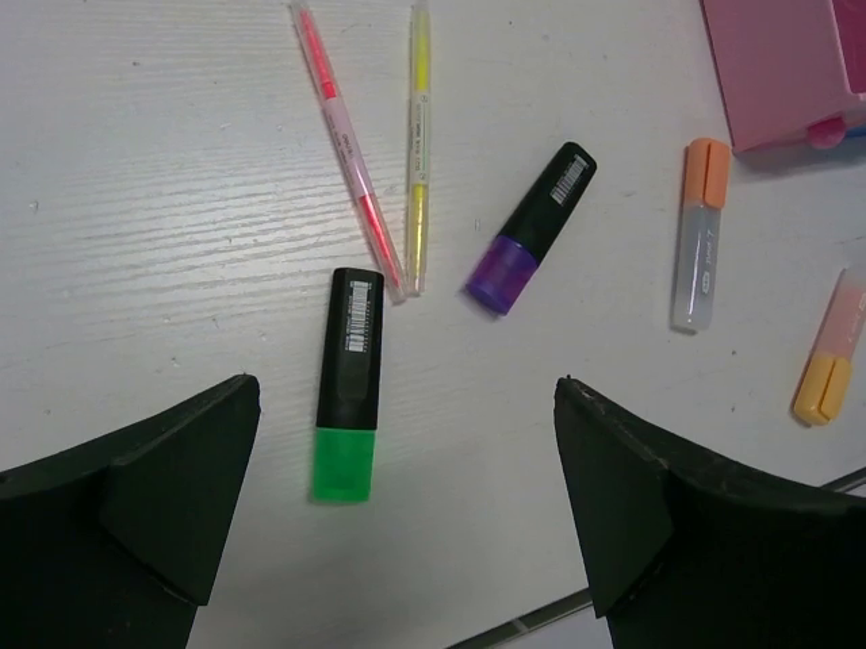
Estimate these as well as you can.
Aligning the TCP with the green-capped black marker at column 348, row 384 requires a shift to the left.
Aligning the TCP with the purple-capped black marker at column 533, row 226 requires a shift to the right.
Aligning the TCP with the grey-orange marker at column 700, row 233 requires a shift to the right.
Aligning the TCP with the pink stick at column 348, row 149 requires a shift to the left.
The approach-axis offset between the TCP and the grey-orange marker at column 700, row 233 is 16.2cm.
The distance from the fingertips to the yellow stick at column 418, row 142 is 16.2cm.
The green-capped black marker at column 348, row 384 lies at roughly 23.6cm from the camera.
